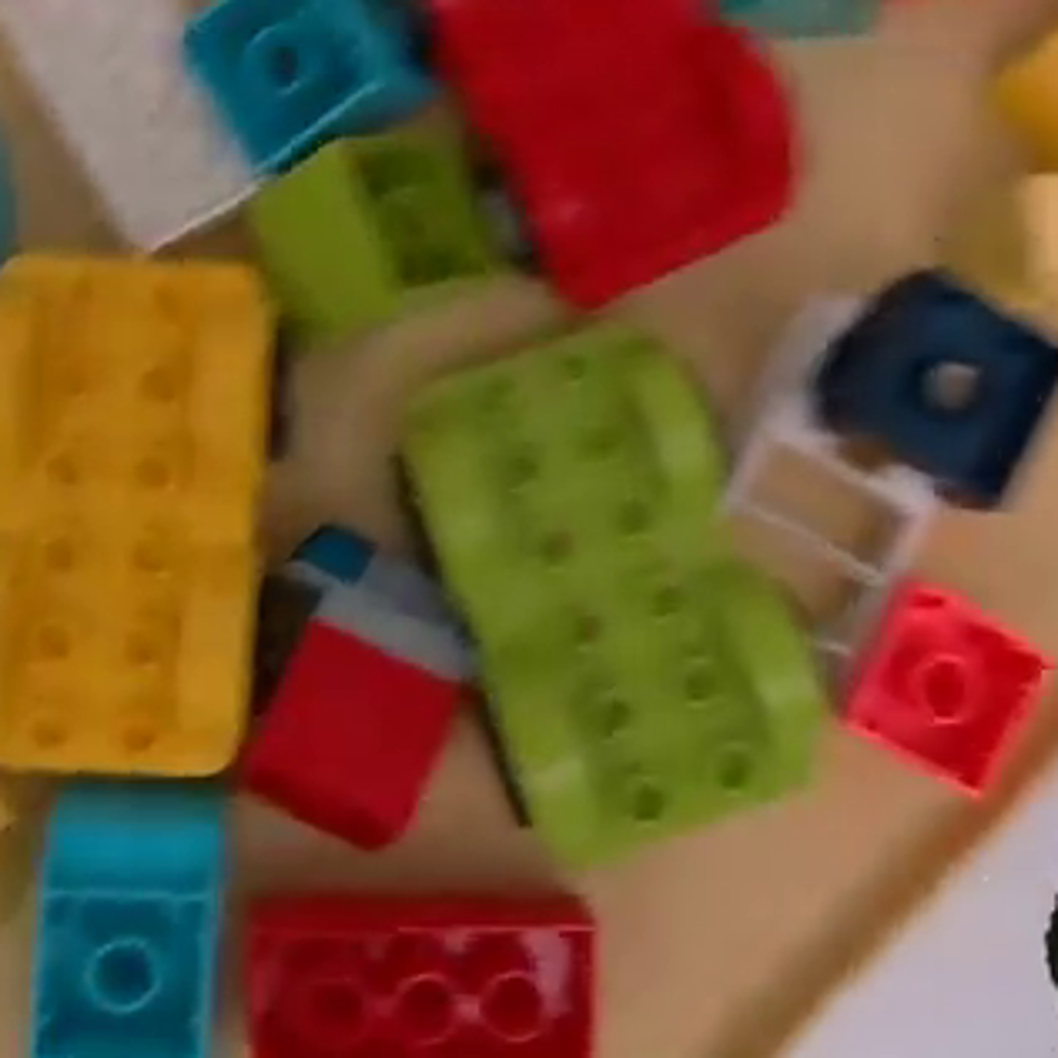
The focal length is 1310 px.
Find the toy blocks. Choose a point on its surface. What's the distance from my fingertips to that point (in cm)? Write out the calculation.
Where the fingertips would meet: pixel (487, 888), depth ≈ 9.5 cm
Toy blocks: pixel (423, 999), depth ≈ 24.6 cm
Ahead = object depth - fingertip depth = 24.6 - 9.5 = 15.1 cm
Right of the fingertips ≈ -1.1 cm
Down from the fingertips ≈ 7.6 cm
Straight-line distance = √(ahead² + right² + down²) = √(15.1² + (-1.1)² + 7.6²) = 16.9 cm
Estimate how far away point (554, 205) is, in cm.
24.6
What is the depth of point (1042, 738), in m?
0.275
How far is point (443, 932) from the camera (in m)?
0.245
